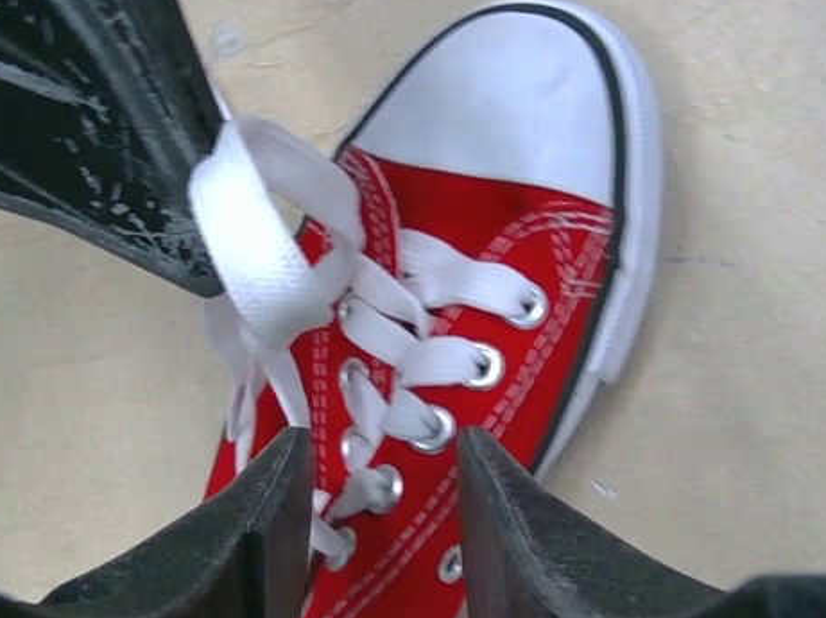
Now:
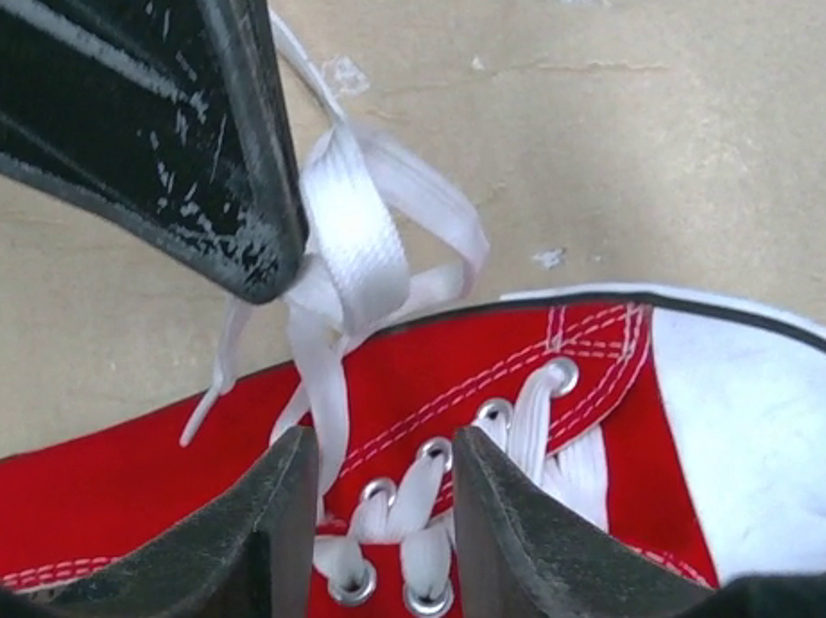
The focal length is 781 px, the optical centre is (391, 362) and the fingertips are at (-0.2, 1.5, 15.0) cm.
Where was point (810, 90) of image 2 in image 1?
out of view
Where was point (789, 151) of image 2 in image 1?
[623, 3]
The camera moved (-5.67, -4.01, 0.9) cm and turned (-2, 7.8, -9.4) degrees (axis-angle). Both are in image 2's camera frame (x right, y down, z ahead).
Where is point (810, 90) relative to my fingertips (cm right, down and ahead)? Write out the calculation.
Same point in image 1: out of view, so can't triangulate
Depth ≈ 21.0 cm
Right of the camera ≈ 11.4 cm
Down from the camera ≈ -7.4 cm
Offset = (right, down, depth) − fingertips = (11.4, -7.4, 21.0) − (-0.2, 1.5, 15.0) = (11.6, -8.9, 6.0) cm
Between the fingers? no
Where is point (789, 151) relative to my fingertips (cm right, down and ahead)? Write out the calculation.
Same point in image 1: (623, 3)
Lens distortion: small
Without the rotation = (623, 3) rotated by (2, -7.8, 9.4) degrees = (570, 17)
Shift in x = 570 − 789 = -219 px
Pixels from centre = 570 − 391 = 179 px
Depth = (focal length × move right − pixels from centre × move ahead) / shift = (781 × (-5.67) − 179 × 0.9) / (-219) = (-4428.27 − 161.1) / (-219) = -4589.37 / (-219) = 21.0 cm
Right of the camera ≈ 10.8 cm
Down from the camera ≈ -5.8 cm
Offset = (right, down, depth) − fingertips = (10.8, -5.8, 21.0) − (-0.2, 1.5, 15.0) = (11.0, -7.3, 6.0) cm
Between the fingers? no
